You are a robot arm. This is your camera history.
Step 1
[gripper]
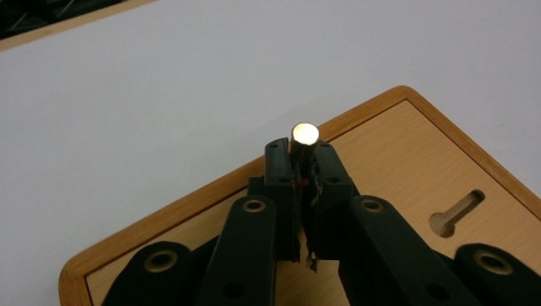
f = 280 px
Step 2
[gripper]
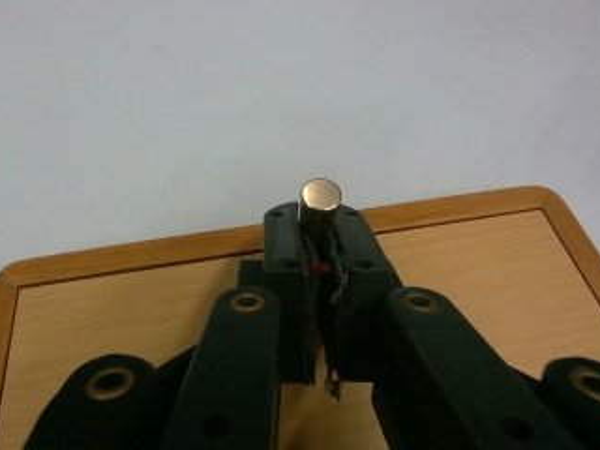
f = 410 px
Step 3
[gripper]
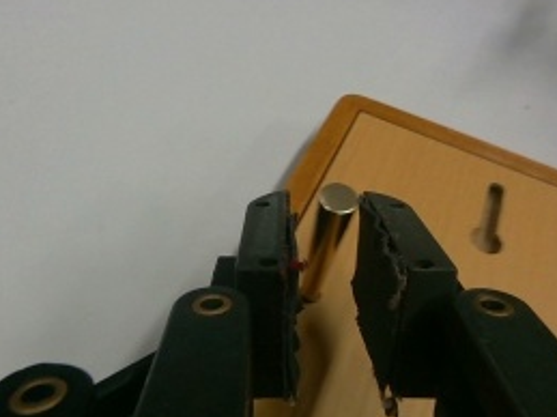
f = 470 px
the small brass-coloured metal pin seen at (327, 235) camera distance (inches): 3.9
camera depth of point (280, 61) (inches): 8.7
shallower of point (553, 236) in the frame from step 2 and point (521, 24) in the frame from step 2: point (553, 236) in the frame from step 2
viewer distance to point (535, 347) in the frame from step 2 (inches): 5.0
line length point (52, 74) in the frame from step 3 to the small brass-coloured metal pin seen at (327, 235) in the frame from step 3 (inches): 6.4
